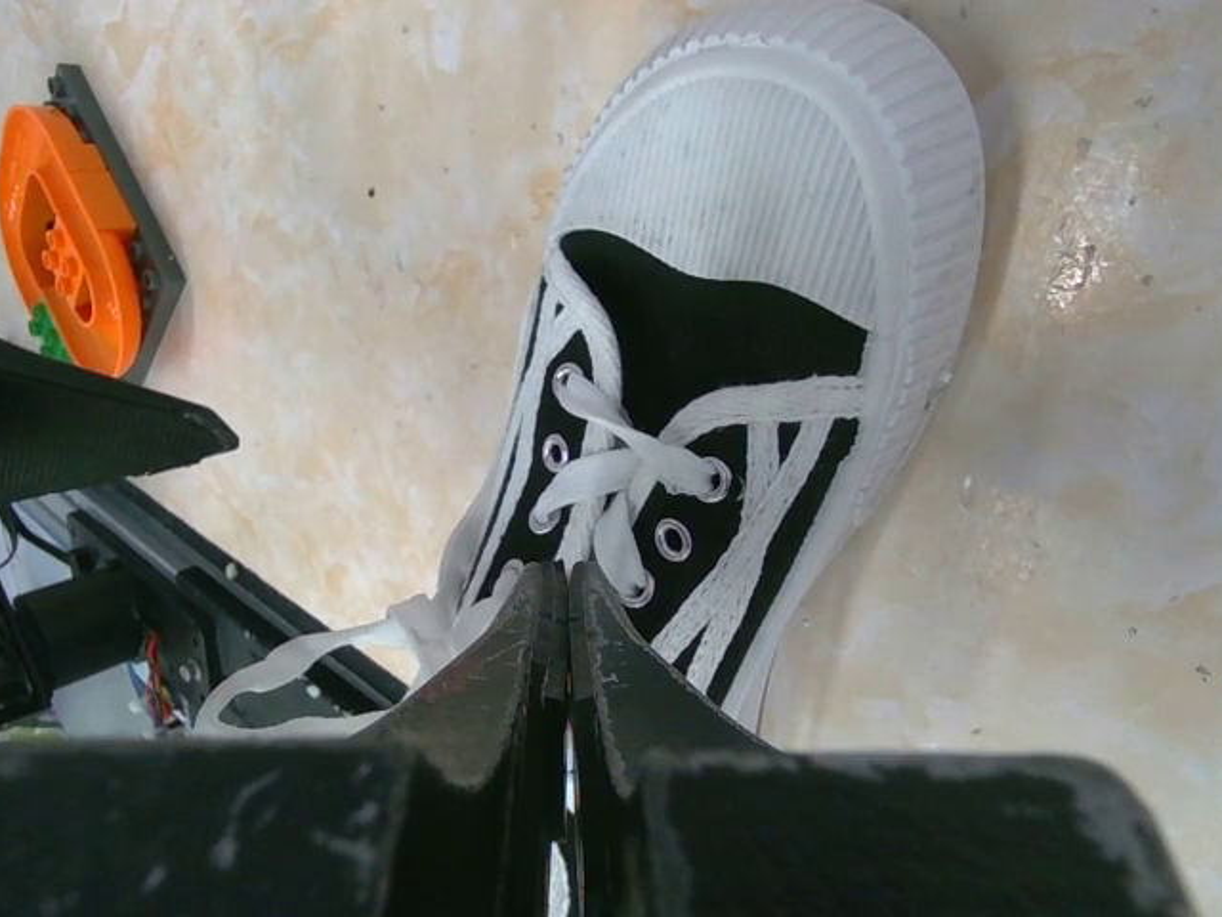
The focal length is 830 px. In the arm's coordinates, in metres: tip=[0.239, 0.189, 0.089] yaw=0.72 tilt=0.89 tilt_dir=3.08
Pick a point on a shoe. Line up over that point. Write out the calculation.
Shoe: at (741, 329)
Where the gripper would land: (647, 540)
Error right in the image ≈ 0.012 m
Error up in the image ≈ 0.043 m
Image right, in the arm's axes = (cos(yaw), sin(yaw)) = (cos(0.72), sin(0.72)) = (0.752, 0.659)
Image up, in the arm's axes = (-sin(yaw), cos(yaw)) = (-0.659, 0.752)
Move = error right * image right + error up * image up = 0.012 * (0.752, 0.659) + 0.043 * (-0.659, 0.752) = (-0.019, 0.040) m
New position = tip + move = (0.239, 0.189) + (-0.019, 0.040) = (0.220, 0.229) m
Distance to move = sqrt((-0.019)^2 + 0.040^2) = 0.044 m
Already lined up (within 0.02 m)? 0.044 >= 0.02, so no
